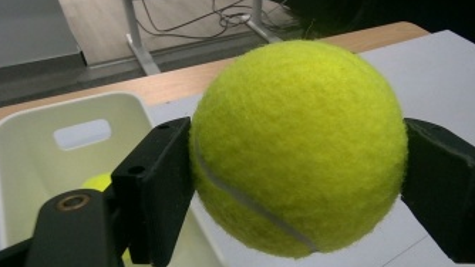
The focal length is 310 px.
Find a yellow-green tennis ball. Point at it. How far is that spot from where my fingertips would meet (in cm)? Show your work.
Where the fingertips would meet: at (289, 152), depth ≈ 10.8 cm
Yellow-green tennis ball: at (299, 139), depth ≈ 6.5 cm
Ahead = object depth − fingertip depth = 6.5 − 10.8 = -4.3 cm
Right of the fingertips ≈ 0.0 cm
Down from the fingertips ≈ -0.1 cm
Total distance = √(ahead² + right² + down²) = √((-4.3)² + 0.0² + (-0.1)²) = 4.3 cm
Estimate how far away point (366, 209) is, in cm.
7.2
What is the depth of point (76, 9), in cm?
204.0
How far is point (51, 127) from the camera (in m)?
0.240
